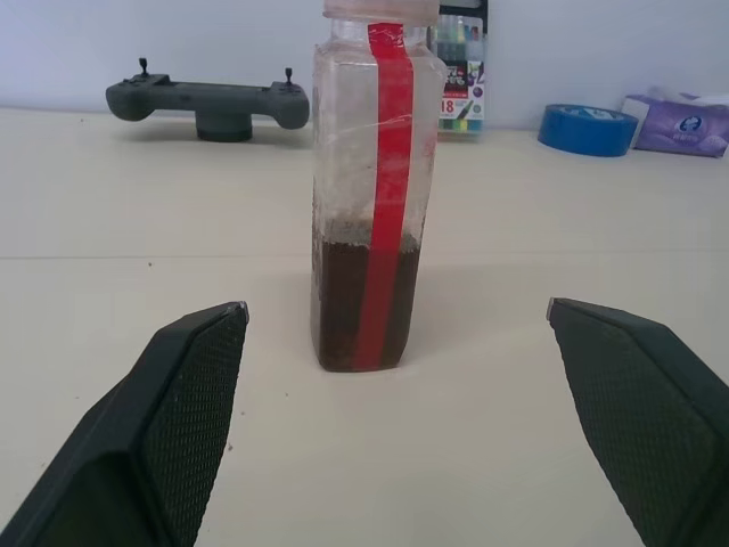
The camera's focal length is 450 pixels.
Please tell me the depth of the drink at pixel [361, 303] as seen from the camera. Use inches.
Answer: ~7.8 in.
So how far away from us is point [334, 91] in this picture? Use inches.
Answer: ~6.4 in.
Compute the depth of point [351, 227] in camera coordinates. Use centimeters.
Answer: ~18.5 cm.
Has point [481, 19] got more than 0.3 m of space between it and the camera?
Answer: Yes.
